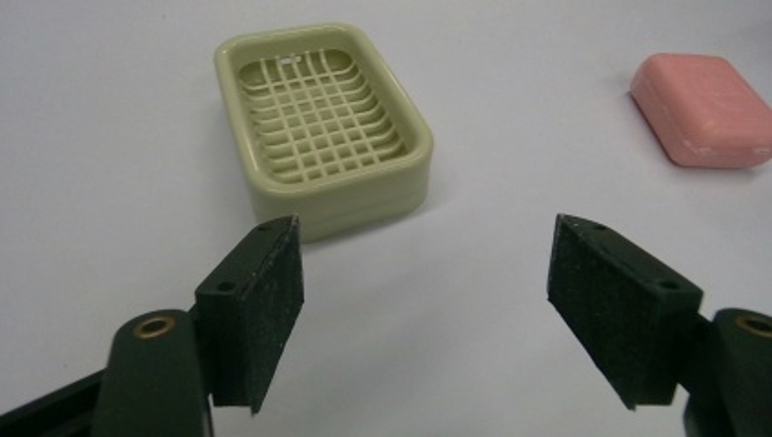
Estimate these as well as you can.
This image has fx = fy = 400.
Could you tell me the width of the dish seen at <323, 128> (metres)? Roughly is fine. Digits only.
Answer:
0.08
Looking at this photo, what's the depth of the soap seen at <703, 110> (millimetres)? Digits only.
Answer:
214
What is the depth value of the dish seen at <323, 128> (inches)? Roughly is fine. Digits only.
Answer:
8
